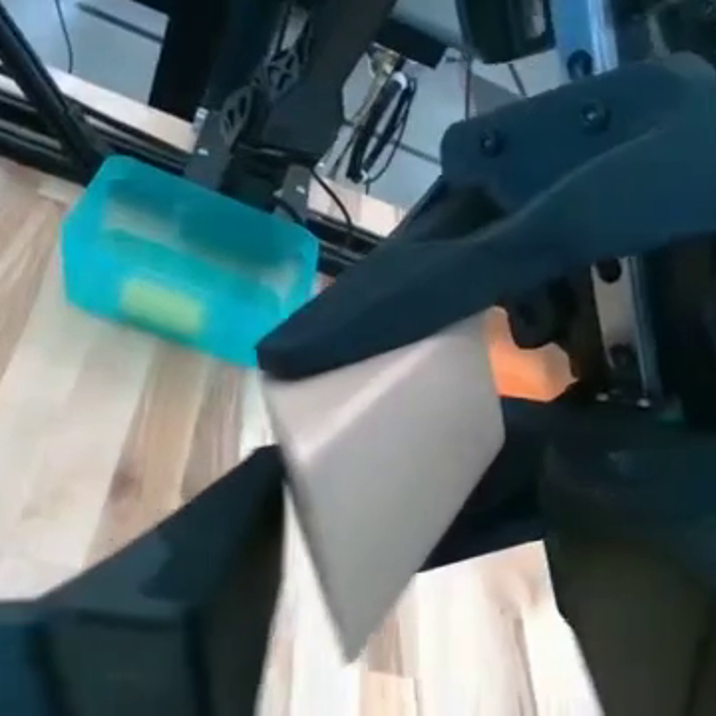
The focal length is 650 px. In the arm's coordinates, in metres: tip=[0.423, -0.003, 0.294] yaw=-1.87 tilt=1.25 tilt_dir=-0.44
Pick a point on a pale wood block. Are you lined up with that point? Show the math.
Pale wood block: at (386, 478)
Going straight down, the gripper lands at: (406, 472)
Error right in the picture ≈ -0.007 m
Error up in the picture ≈ -0.007 m
Picture right, in the arm's axes = (cos(yaw), sin(yaw)) = (cos(-1.87), sin(-1.87)) = (-0.295, -0.956)
Picture up, in the arm's axes = (-sin(yaw), cos(yaw)) = (0.956, -0.295)
Move = error right · picture right + error up · picture up = -0.007 · (-0.295, -0.956) + (-0.007) · (0.956, -0.295) = (-0.005, 0.009) m
Goal = tip + move = (0.423, -0.003) + (-0.005, 0.009) = (0.418, 0.006) m
Distance to move = √((-0.005)² + 0.009²) = 0.010 m
Lined up (within 0.02 m)? 0.010 < 0.02, so yes
